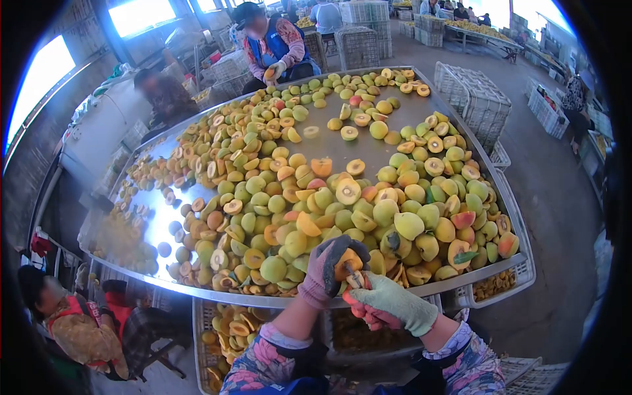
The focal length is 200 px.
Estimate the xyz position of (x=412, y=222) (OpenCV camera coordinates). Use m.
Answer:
(0.201, 0.052, 0.364)

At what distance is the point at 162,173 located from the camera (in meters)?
0.889

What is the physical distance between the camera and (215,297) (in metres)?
0.433

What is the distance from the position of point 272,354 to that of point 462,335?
31.8 cm

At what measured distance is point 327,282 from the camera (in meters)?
0.296

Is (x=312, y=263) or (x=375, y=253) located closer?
(x=312, y=263)

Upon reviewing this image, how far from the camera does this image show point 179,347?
2.453ft

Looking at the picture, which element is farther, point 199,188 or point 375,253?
point 199,188

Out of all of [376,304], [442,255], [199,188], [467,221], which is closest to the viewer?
[376,304]

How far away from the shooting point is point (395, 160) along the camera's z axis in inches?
22.25

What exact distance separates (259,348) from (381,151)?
645 mm

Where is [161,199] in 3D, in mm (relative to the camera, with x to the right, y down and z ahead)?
(-810, 21, 867)

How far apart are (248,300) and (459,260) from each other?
0.484 metres

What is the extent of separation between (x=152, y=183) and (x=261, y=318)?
103.8 cm

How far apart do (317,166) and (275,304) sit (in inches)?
15.63

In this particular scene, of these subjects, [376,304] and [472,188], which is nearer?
[376,304]

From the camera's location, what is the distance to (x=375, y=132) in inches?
25.42

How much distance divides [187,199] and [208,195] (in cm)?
12.0

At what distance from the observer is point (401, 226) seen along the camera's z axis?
0.371 m

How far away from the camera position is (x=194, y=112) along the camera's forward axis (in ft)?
4.839

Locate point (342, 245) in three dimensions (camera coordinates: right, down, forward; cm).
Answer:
(4.9, 7.7, 30.7)

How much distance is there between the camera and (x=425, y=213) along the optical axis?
0.379 metres

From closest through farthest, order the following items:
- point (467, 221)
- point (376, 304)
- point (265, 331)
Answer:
point (376, 304), point (265, 331), point (467, 221)
